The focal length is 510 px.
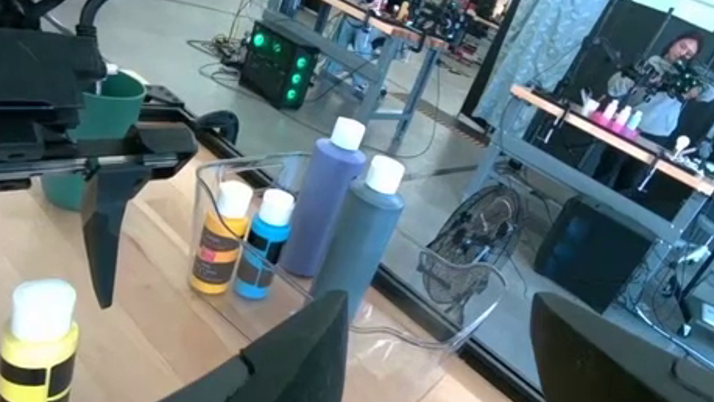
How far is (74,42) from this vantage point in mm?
240

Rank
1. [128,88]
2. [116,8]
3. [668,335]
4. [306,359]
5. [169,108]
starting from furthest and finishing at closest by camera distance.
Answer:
[116,8] → [668,335] → [169,108] → [128,88] → [306,359]

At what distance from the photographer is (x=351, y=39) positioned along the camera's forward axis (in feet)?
12.374

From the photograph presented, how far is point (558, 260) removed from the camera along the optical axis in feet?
8.921

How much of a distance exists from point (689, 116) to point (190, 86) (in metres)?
3.123

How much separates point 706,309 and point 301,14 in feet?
11.133

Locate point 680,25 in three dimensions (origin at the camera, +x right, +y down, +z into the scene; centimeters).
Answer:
(218.4, -118.5, 328.4)

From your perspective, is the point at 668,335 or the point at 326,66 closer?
the point at 668,335

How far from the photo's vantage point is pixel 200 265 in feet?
1.435

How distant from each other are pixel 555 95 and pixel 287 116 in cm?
179.7

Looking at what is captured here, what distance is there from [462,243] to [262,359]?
1.995 metres

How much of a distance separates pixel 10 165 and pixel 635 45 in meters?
4.000

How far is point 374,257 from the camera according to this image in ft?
1.346

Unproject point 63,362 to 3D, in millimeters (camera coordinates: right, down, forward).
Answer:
(-152, 84, 271)

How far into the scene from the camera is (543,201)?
3.260 metres

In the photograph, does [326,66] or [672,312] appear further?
[326,66]

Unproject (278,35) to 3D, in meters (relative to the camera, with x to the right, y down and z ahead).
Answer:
(-0.537, -1.150, 3.633)

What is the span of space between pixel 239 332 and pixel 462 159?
386.5 cm

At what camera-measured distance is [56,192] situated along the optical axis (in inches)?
19.34

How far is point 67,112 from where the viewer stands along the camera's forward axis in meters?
0.254

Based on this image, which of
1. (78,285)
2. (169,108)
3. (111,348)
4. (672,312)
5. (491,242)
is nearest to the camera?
(111,348)

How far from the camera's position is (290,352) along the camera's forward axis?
0.075 m
